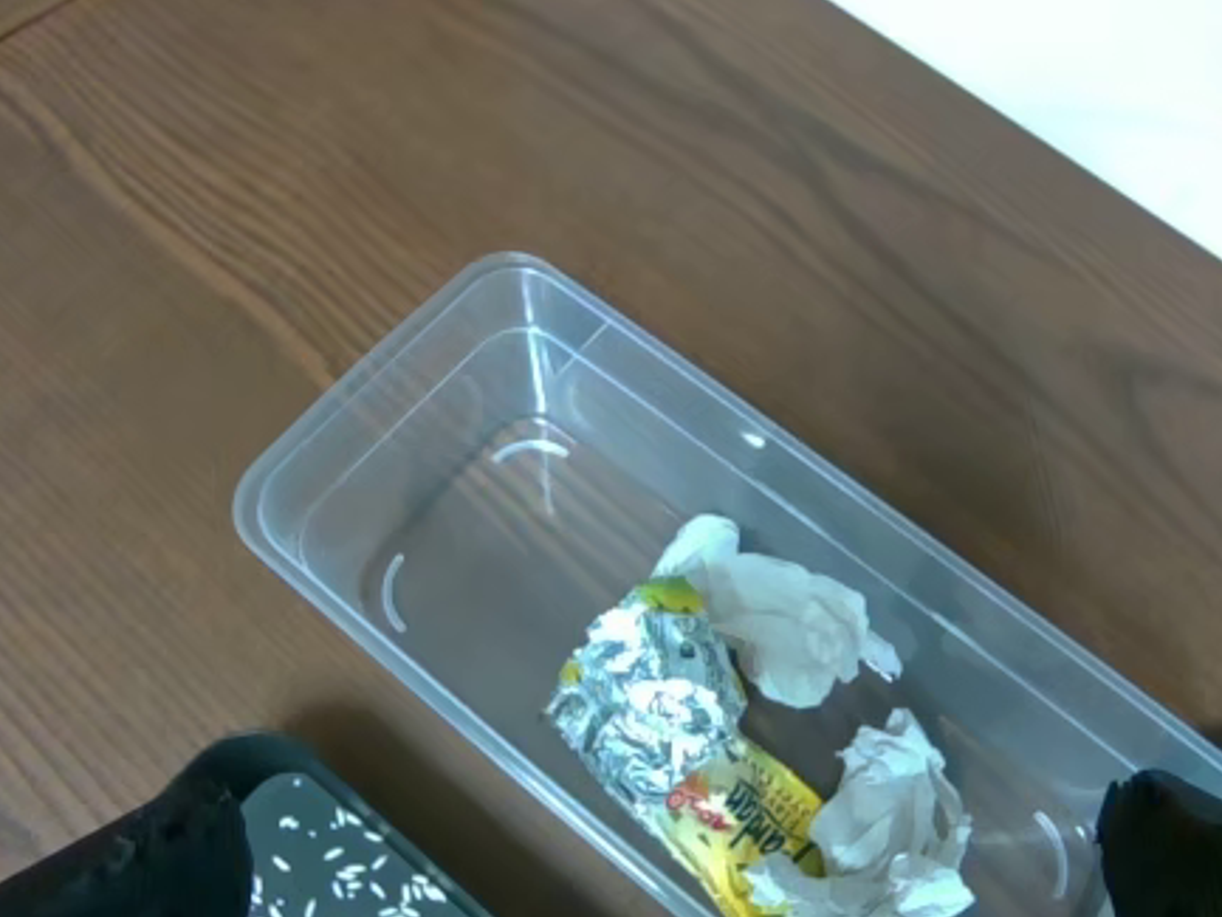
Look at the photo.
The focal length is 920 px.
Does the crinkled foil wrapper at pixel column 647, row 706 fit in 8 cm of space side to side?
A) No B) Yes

B) Yes

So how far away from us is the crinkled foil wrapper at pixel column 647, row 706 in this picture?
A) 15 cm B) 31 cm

B) 31 cm

